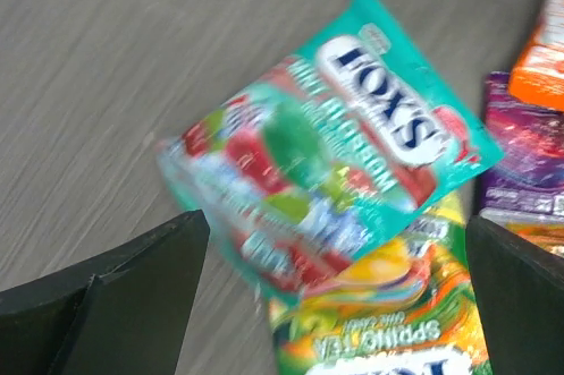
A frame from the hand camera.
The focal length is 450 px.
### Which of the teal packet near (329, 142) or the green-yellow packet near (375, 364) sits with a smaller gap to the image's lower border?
the green-yellow packet

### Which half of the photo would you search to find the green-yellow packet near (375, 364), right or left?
right

